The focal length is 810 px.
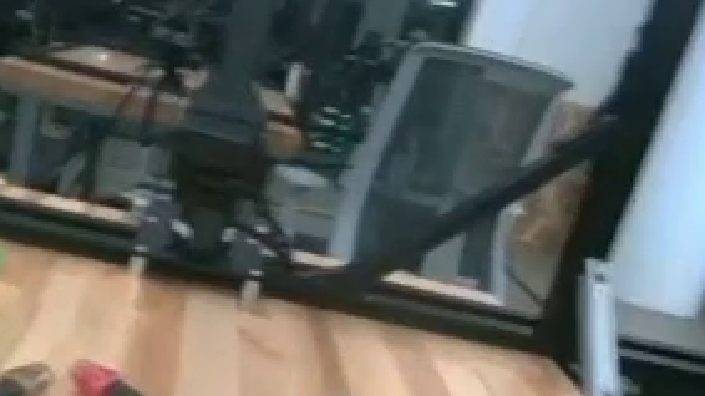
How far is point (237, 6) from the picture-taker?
2.333ft

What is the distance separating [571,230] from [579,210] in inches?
0.79

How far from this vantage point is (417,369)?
2.241ft

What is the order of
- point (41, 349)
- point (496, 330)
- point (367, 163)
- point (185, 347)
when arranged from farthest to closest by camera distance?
point (367, 163)
point (496, 330)
point (185, 347)
point (41, 349)

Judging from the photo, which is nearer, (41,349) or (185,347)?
(41,349)

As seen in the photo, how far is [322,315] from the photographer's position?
2.461 feet

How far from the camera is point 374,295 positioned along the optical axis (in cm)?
79.8

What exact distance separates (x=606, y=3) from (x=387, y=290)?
325.7 cm

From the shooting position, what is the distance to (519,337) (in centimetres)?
81.5

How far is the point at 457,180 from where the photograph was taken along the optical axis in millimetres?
1941

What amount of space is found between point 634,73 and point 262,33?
0.335 m

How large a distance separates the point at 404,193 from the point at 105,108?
76.3cm

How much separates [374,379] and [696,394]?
40.3 centimetres

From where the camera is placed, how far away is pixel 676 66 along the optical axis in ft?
2.505

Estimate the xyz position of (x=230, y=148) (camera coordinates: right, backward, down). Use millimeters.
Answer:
(-110, -712, -43)

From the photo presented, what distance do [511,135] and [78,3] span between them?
163.7 cm

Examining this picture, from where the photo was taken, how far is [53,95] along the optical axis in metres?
1.975

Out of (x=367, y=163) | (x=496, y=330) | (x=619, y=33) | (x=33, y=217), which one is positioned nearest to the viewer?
(x=33, y=217)

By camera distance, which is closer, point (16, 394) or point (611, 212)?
point (16, 394)

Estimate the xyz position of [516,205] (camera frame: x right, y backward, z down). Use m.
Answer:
(0.160, -0.831, 0.010)

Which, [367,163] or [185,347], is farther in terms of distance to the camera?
[367,163]

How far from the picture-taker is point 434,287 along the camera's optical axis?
872 millimetres

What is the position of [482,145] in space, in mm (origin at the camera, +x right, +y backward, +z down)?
(291, -1934, -116)
